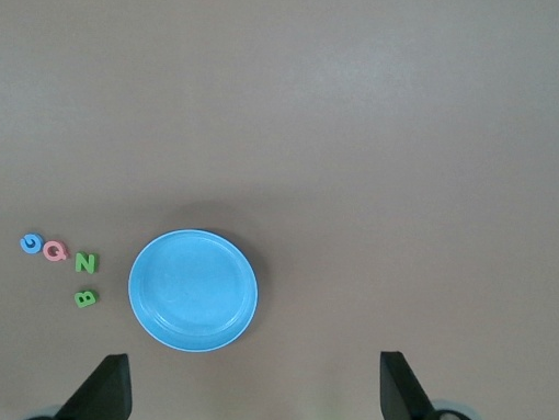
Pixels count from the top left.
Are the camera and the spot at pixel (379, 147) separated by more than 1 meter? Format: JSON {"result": false}
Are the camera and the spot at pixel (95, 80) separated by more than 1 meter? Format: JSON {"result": false}
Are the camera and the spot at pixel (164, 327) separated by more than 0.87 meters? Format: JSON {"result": false}
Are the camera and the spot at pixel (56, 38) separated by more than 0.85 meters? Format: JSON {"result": false}
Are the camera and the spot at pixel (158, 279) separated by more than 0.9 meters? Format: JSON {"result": false}
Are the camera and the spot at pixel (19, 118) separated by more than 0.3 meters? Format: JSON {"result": true}
